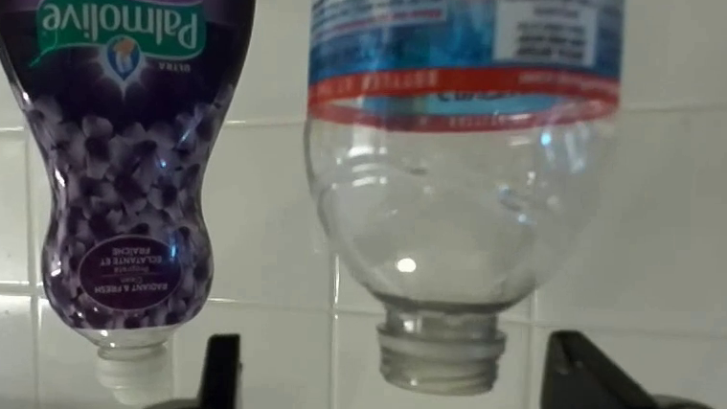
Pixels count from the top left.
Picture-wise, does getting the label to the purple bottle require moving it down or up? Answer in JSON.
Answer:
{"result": "up"}
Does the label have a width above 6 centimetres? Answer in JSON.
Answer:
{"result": false}
